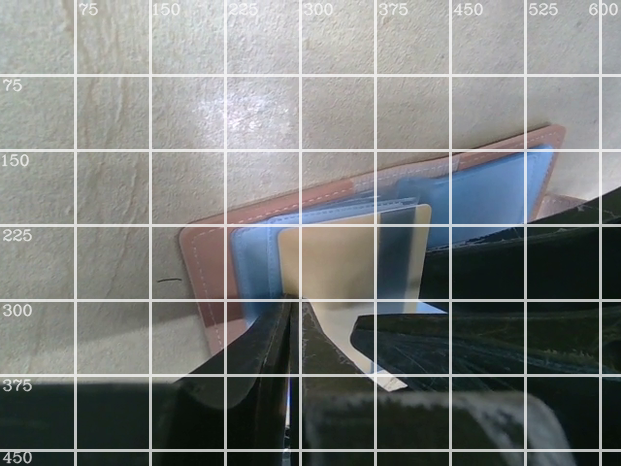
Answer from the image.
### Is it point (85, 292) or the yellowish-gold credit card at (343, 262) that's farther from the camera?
The yellowish-gold credit card at (343, 262)

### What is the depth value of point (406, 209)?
Roughly 5.8 inches

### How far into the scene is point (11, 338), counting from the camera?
Roughly 4.6 inches

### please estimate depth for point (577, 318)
Roughly 4.1 inches

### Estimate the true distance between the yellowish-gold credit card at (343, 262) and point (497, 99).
Roughly 3.2 inches

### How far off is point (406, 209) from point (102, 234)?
Roughly 3.8 inches

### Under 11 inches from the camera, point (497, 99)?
Yes

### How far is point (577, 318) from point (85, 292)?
Roughly 5.2 inches

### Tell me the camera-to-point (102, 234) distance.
Roughly 4.4 inches

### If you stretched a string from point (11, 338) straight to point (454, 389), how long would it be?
Roughly 5.2 inches

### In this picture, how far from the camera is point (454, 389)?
Roughly 5.1 inches

